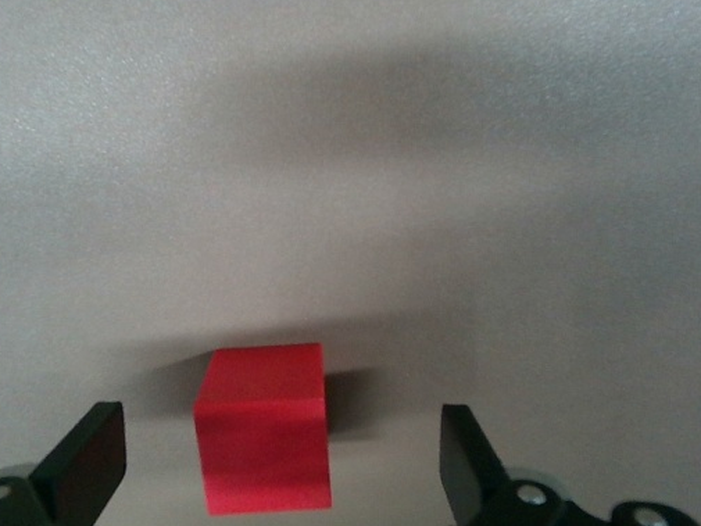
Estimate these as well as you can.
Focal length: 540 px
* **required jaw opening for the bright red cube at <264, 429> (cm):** 3.3
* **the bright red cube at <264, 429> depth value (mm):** 135
